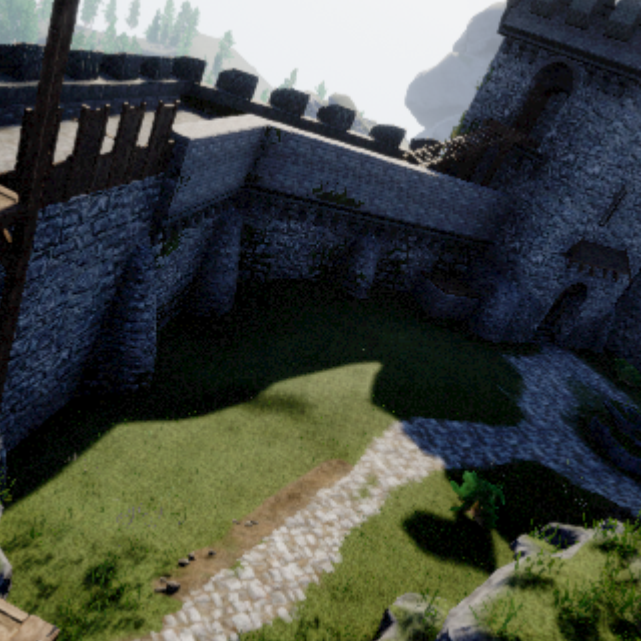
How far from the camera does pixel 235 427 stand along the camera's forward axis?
22.2 meters

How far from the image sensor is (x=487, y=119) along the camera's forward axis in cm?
4000

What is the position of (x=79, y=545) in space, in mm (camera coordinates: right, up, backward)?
(-5742, -5350, -14206)

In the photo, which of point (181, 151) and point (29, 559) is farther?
point (181, 151)

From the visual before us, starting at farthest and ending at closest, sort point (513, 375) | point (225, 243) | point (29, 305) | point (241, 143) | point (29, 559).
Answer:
point (513, 375) > point (225, 243) > point (241, 143) > point (29, 305) > point (29, 559)

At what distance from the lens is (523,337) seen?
1550 inches

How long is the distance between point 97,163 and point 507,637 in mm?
13564

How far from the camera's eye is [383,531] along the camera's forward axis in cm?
1782

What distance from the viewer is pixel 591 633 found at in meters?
10.4

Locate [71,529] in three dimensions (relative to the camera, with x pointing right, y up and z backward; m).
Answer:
(-6.11, -5.12, -14.64)

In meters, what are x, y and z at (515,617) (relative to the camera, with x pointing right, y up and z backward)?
(3.00, -4.65, -9.88)

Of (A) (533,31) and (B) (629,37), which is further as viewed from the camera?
(A) (533,31)

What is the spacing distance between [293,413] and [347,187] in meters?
12.6

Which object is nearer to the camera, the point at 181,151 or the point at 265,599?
the point at 265,599

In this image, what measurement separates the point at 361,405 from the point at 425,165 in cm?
1523

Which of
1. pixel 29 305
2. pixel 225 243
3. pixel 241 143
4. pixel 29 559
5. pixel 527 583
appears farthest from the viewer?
pixel 225 243

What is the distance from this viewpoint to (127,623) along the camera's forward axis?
12.1 m

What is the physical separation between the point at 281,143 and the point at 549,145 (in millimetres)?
16015

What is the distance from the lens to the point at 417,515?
19178 mm

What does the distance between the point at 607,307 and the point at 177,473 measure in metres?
33.2

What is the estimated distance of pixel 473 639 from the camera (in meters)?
9.95

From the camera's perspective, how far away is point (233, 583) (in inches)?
549

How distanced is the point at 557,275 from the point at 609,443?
39.8 feet
